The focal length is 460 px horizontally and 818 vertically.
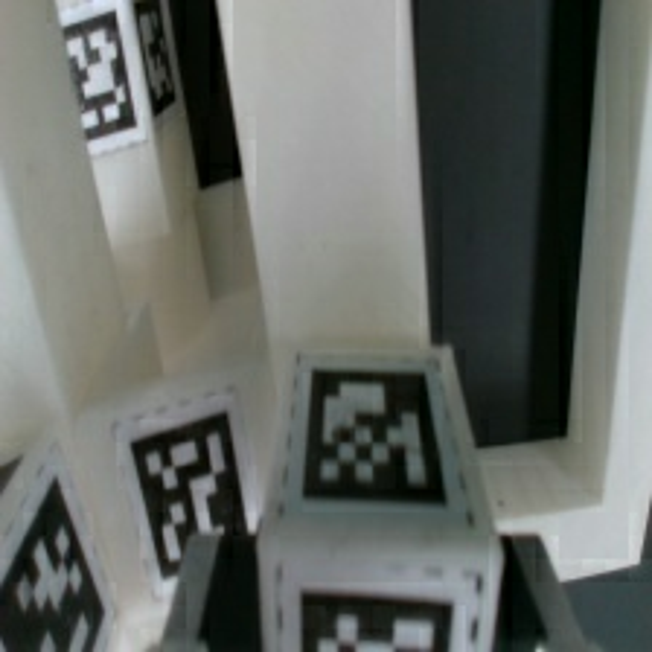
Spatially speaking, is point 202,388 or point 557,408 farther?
point 557,408

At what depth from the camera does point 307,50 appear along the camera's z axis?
80 mm

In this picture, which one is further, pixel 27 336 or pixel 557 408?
pixel 557 408

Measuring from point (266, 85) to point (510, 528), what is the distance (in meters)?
0.148

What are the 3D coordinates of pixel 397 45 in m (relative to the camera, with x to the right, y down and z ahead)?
(0.012, -0.027, 0.081)

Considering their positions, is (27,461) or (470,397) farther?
(470,397)

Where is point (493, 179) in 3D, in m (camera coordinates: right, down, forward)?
(0.064, -0.031, 0.182)

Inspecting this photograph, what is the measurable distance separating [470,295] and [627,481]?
0.235 ft

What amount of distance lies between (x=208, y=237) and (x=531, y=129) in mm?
130

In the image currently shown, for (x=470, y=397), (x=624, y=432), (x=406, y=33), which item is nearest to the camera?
(x=406, y=33)

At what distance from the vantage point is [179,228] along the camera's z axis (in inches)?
7.06

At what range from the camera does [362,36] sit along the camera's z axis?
0.080 meters

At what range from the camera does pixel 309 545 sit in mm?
61

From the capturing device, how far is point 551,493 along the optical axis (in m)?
0.189

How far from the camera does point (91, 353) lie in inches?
4.28

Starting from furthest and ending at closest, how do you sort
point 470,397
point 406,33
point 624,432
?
point 470,397, point 624,432, point 406,33

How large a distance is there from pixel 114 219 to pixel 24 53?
0.251 ft

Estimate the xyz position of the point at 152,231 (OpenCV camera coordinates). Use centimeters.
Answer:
(-6.7, -1.9, 17.4)

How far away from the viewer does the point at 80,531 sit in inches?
3.83

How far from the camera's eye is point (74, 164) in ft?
0.369

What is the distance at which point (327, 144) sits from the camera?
84mm

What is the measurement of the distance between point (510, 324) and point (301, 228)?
13.6cm

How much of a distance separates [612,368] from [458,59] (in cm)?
8.6
